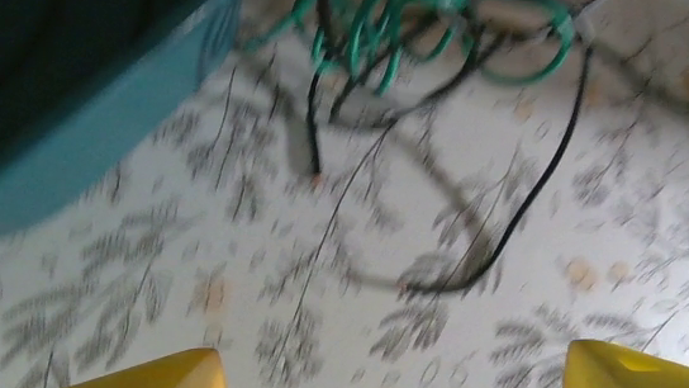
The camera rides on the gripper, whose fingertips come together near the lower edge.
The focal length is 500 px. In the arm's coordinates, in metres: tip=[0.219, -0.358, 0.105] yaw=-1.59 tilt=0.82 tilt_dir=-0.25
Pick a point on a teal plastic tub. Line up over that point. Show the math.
Teal plastic tub: pixel (101, 126)
Going straight down, the gripper lands at: (333, 368)
Offset right in the picture ~ -0.072 m
Offset up in the picture ~ 0.064 m
Picture right, in the arm's axes = (cos(yaw), sin(yaw)) = (cos(-1.59), sin(-1.59)) = (-0.019, -1.000)
Picture up, in the arm's axes = (-sin(yaw), cos(yaw)) = (1.000, -0.019)
Move = offset right * picture right + offset up * picture up = -0.072 * (-0.019, -1.000) + 0.064 * (1.000, -0.019) = (0.065, 0.071) m
New position = tip + move = (0.219, -0.358) + (0.065, 0.071) = (0.284, -0.287) m
Length of the move = sqrt(0.065**2 + 0.071**2) = 0.096 m
Lined up already (within 0.02 m)? 0.096 >= 0.02, so no
